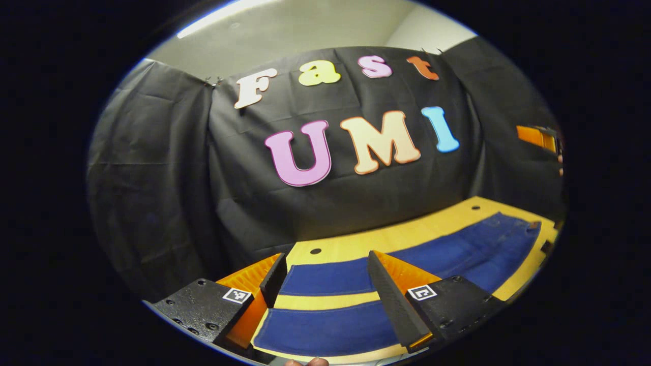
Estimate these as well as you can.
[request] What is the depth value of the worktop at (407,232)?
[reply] Around 60.6cm.
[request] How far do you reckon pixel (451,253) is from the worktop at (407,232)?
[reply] Straight line: 28.3cm.
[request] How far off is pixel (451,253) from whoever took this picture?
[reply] Roughly 32.3cm.
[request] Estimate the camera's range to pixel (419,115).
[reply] The depth is 66.8cm.
